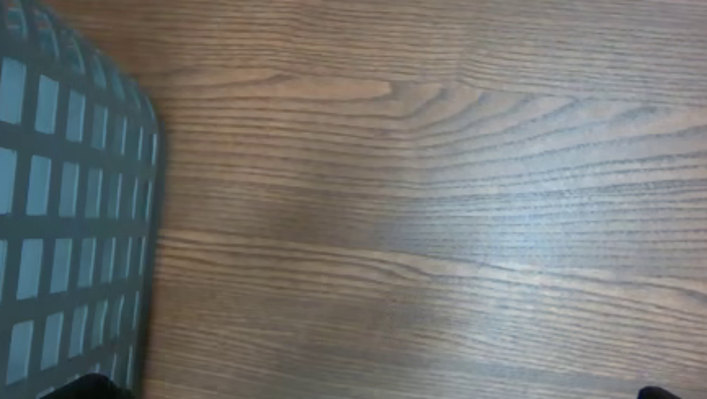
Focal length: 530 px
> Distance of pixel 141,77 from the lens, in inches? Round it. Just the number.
16
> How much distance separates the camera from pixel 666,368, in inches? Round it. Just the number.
14
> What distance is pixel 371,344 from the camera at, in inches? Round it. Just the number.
15
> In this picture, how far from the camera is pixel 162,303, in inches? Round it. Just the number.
16
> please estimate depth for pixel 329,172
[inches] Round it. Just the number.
15
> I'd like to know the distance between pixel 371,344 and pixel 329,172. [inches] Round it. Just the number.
5
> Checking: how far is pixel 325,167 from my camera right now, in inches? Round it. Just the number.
15
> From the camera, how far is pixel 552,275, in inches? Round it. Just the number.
14
